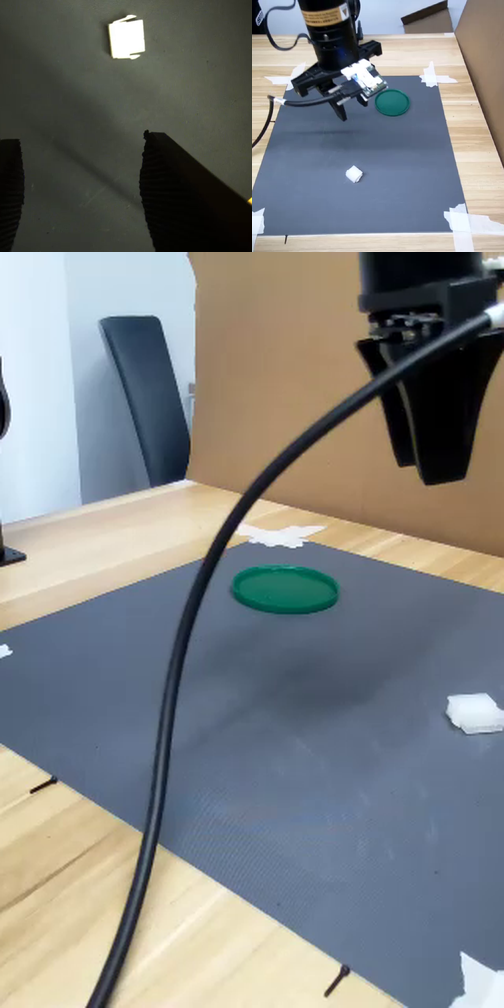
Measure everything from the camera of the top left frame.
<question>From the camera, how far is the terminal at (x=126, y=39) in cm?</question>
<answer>25.5cm</answer>
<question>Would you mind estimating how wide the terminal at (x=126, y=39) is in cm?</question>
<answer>2.3cm</answer>
